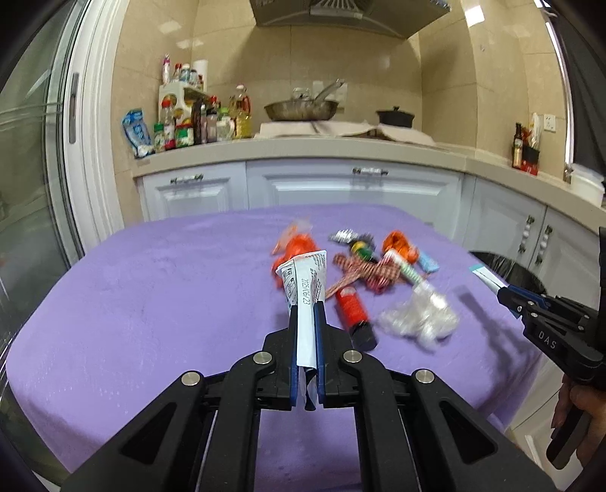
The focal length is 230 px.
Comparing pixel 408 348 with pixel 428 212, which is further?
pixel 428 212

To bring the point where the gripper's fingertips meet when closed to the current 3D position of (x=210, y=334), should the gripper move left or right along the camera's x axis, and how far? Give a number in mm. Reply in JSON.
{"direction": "left", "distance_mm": 92}

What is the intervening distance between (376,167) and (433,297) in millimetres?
597

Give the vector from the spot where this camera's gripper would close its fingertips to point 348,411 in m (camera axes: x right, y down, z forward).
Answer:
(0.030, 0.076, 0.005)

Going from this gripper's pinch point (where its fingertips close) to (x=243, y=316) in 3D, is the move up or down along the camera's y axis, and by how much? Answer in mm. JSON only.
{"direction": "down", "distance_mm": 29}

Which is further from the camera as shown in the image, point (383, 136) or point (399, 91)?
point (399, 91)

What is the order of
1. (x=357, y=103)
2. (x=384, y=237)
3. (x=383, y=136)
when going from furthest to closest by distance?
(x=357, y=103) > (x=383, y=136) > (x=384, y=237)

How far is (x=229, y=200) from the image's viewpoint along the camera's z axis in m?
0.709

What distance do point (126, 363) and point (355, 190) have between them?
0.733 metres

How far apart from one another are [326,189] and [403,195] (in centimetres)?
27.4

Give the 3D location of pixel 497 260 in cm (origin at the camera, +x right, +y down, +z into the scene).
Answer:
(53.3, 1.8, 48.7)

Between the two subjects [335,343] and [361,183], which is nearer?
[335,343]

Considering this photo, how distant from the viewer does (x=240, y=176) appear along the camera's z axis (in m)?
0.676

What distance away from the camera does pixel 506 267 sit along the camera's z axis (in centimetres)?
46.6

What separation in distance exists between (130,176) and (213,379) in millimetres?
848

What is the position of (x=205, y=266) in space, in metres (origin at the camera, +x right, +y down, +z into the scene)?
(-0.145, 0.017, 0.311)

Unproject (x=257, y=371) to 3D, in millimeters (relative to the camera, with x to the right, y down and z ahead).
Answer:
(-16, 38, 67)

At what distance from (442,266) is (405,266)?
83 millimetres

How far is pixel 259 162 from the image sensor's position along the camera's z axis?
66.2cm

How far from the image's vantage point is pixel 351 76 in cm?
97.5

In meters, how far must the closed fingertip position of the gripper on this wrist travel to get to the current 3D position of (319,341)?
0.044

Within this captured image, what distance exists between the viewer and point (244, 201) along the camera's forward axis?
0.717m

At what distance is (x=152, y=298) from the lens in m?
0.239

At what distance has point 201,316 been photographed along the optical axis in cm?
22.2

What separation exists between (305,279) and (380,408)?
0.092 meters

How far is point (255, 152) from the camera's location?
2.088 feet

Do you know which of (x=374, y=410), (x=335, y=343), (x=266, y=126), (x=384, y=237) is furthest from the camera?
(x=266, y=126)
